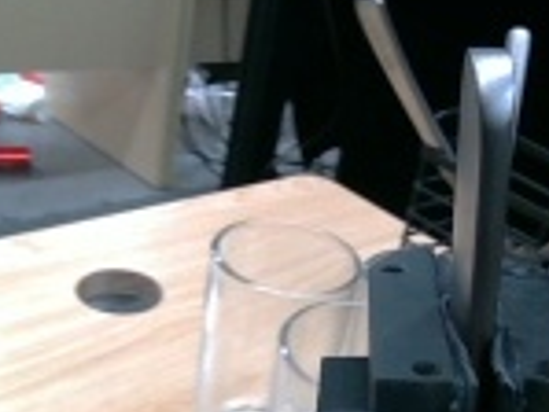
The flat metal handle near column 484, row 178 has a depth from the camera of 8.3 cm.
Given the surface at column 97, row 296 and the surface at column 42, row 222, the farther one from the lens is the surface at column 42, row 222.
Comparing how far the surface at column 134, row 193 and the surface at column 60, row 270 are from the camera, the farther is the surface at column 134, row 193.
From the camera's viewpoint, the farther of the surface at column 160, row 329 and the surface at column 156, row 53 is the surface at column 156, row 53.
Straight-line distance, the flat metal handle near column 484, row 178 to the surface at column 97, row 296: 42.1 cm.
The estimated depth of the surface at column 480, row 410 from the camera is 8.5 cm.
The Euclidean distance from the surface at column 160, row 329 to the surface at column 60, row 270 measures 8.1 cm.
